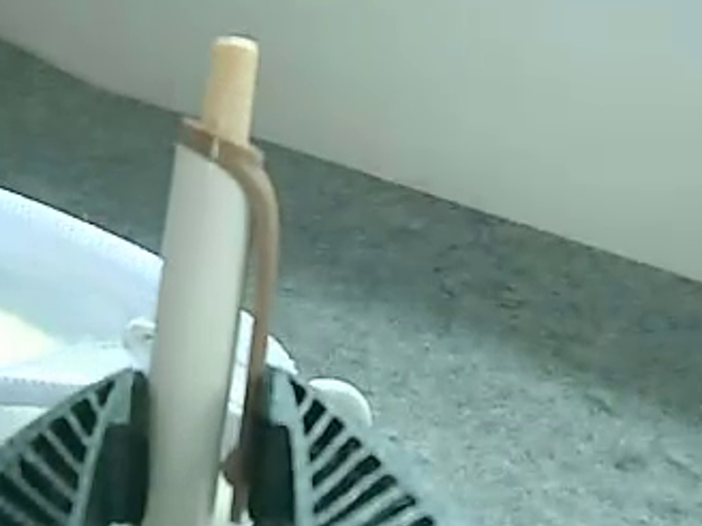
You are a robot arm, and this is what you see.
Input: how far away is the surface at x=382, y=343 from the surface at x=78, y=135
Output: Approximately 28.8 centimetres.
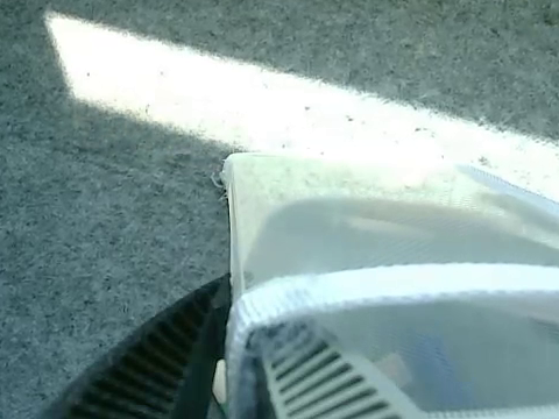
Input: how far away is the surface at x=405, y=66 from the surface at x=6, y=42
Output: Approximately 23.5 centimetres.
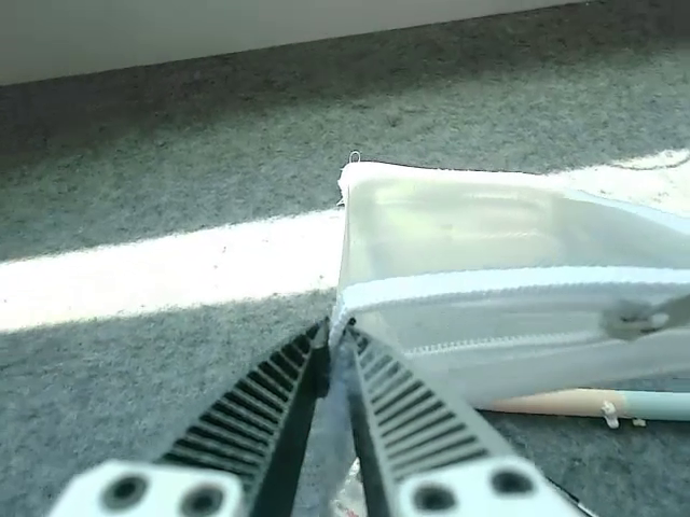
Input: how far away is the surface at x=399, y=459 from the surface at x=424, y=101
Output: Approximately 35.2 centimetres.
